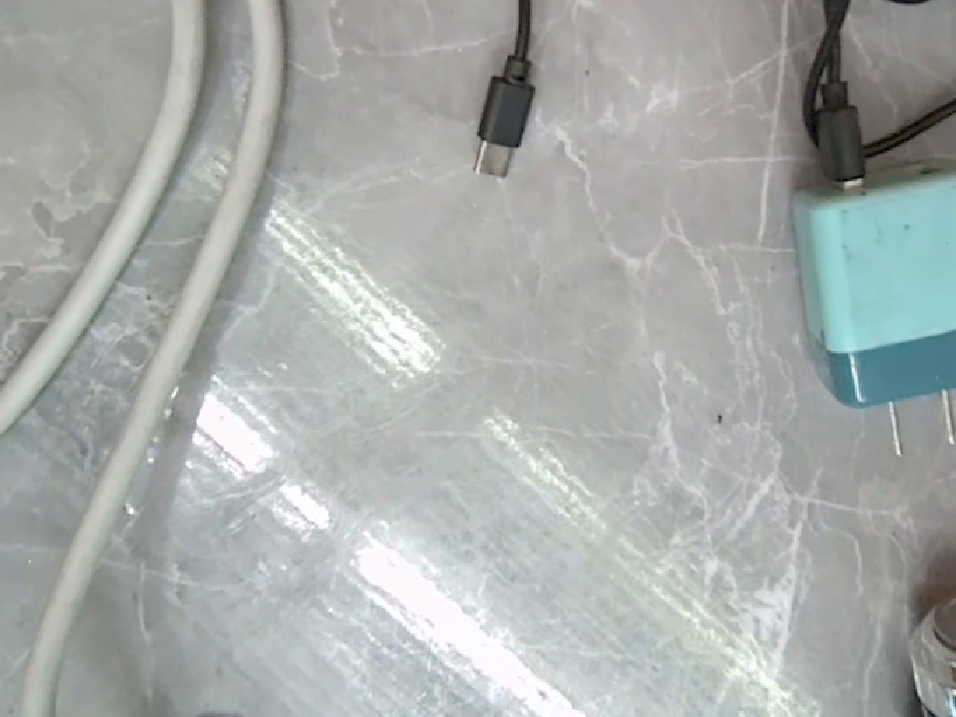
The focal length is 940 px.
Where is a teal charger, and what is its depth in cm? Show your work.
Position in the image: (907, 293)
Edge pixels: (886, 170), (922, 396)
Apparent size = sqrt((922 - 886)^2 + (396 - 170)^2) = 229 px
Actual size: about 4.7 cm
Distance from the camera = focal length * actual size / apparent size = 940 * 4.7 / 229 = 19.3 cm
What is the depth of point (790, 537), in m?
0.24
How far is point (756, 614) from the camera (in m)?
0.24
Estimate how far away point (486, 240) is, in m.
0.23
